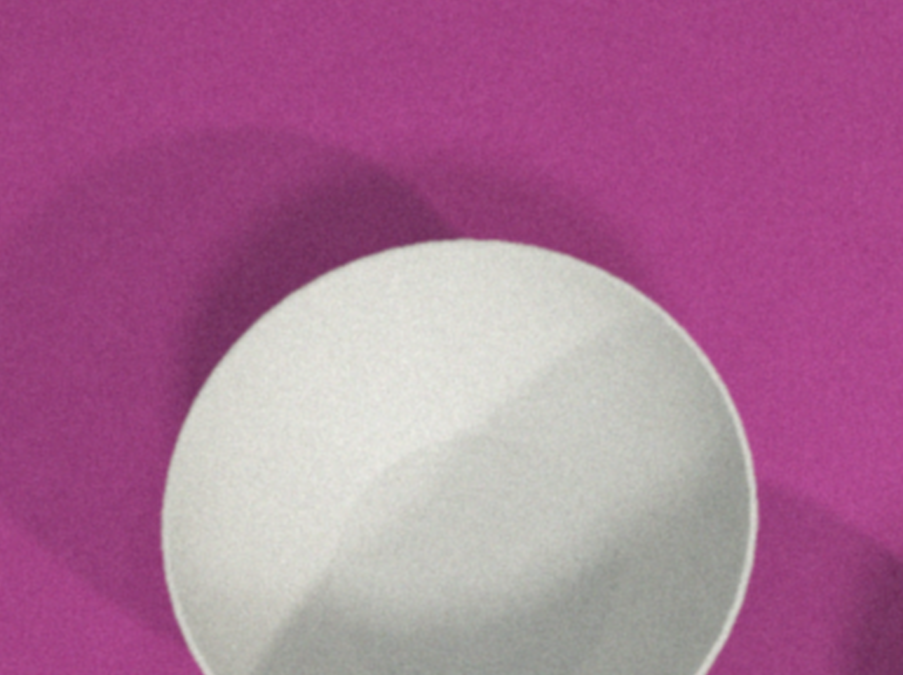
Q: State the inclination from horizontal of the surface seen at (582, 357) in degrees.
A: 60
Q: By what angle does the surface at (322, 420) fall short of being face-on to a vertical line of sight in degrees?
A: 53
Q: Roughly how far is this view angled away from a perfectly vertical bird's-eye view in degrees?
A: 26
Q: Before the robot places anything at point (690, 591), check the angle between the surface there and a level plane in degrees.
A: 57
